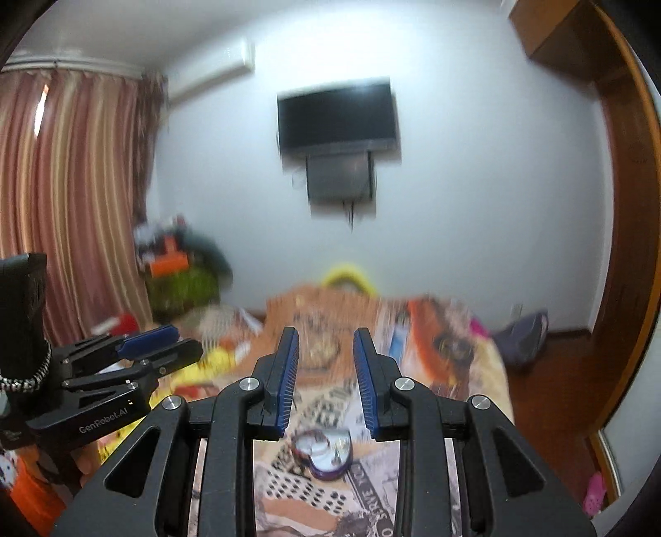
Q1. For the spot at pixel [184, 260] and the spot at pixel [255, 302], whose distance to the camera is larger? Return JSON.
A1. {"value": "spot at pixel [255, 302]"}

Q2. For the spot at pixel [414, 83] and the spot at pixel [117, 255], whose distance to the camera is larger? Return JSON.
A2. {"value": "spot at pixel [117, 255]"}

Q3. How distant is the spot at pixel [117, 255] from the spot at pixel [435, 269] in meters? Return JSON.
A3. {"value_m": 2.27}

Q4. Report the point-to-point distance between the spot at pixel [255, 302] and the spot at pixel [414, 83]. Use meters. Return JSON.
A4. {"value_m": 1.93}

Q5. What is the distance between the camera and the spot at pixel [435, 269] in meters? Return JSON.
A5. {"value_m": 1.49}

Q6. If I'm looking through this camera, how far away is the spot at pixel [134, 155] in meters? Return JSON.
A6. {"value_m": 1.57}

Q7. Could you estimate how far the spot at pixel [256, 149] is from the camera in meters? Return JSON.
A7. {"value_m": 1.60}

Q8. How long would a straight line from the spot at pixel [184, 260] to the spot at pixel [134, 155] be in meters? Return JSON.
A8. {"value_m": 1.14}

